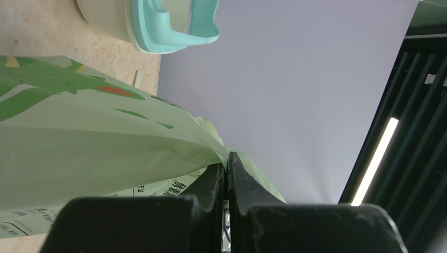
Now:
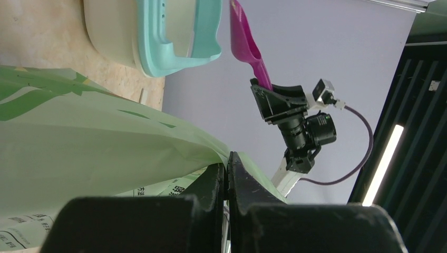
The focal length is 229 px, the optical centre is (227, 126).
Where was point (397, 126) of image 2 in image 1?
[392, 119]
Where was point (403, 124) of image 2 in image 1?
[398, 117]
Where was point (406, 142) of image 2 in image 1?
[400, 135]
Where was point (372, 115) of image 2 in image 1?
[371, 105]
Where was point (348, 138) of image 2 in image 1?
[345, 127]
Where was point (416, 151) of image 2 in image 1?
[410, 144]
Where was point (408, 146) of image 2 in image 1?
[402, 139]
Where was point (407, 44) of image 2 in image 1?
[406, 36]
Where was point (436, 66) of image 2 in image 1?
[433, 59]
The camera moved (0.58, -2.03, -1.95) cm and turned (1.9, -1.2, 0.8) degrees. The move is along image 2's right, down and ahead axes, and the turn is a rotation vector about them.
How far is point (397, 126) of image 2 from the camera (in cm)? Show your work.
In image 1: (392, 119)
Lens distortion: small
Without the rotation = (392, 119) rotated by (-1.9, 1.2, -0.8) degrees = (399, 124)
Parallax in x = 399 − 397 = 2 px, too small to triangulate
Depth ≈ 237.3 cm
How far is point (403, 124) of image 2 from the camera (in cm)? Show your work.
In image 1: (398, 117)
Lens distortion: small
Without the rotation = (398, 117) rotated by (-1.9, 1.2, -0.8) degrees = (405, 122)
Parallax in x = 405 − 403 = 2 px, too small to triangulate
Depth ≈ 232.2 cm
